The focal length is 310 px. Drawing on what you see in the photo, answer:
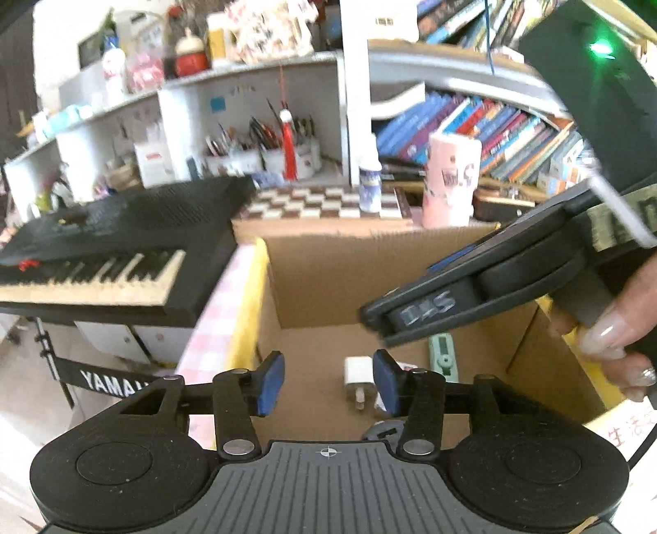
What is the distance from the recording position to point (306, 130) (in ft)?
2.226

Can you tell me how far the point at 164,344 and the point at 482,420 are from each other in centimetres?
113.7

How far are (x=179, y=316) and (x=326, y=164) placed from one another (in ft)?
1.836

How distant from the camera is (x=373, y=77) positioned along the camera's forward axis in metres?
0.643

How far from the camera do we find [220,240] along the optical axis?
0.448m

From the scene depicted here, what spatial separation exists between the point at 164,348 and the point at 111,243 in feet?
2.106

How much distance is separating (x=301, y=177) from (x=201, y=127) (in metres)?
0.316

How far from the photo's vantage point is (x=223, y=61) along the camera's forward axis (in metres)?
0.446

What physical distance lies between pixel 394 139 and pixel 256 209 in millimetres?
318

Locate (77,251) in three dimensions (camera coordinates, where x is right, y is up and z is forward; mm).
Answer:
(-522, 66, 473)

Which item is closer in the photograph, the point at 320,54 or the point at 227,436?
the point at 227,436

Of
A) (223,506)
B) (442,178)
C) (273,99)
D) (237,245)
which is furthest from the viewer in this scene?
(273,99)

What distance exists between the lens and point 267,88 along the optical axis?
2.235 ft

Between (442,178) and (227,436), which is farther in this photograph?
(442,178)

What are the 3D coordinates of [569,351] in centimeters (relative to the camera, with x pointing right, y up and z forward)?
(17.4, -4.9, 16.9)

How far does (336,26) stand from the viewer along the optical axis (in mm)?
406

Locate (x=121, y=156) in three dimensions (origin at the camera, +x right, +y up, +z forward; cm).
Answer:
(-65.0, 39.5, 73.3)

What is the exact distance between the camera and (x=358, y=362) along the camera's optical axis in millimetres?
260

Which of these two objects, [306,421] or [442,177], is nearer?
[306,421]

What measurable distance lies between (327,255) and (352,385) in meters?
0.117

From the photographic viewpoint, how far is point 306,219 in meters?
0.452

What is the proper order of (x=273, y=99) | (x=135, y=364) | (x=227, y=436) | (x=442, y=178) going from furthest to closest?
1. (x=135, y=364)
2. (x=273, y=99)
3. (x=442, y=178)
4. (x=227, y=436)

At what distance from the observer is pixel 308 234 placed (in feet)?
0.877
